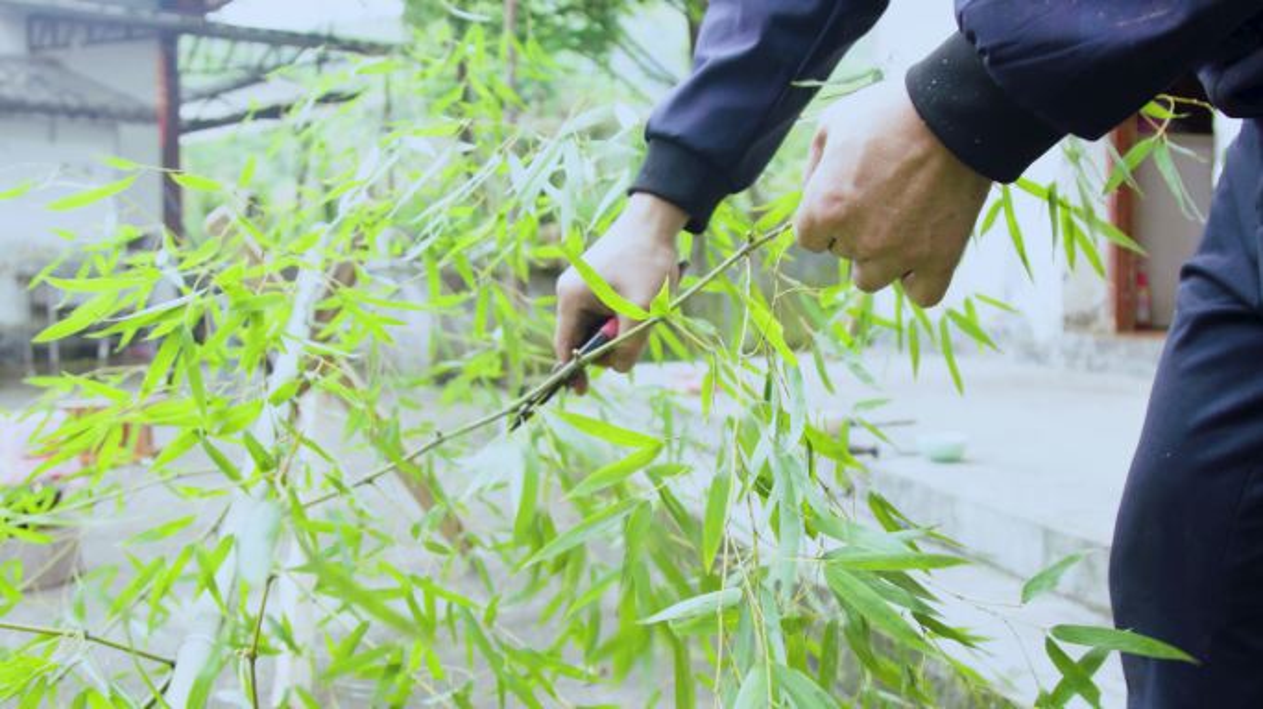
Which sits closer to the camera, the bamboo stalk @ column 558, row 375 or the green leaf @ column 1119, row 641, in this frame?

the green leaf

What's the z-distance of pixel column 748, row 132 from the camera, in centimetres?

approximately 134.2 centimetres

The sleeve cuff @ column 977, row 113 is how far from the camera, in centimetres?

approximately 107.1 centimetres

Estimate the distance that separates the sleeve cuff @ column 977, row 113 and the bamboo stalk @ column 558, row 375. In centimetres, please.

approximately 43.3 centimetres

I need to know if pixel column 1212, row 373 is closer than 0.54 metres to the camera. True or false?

false

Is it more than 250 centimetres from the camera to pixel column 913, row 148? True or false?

false

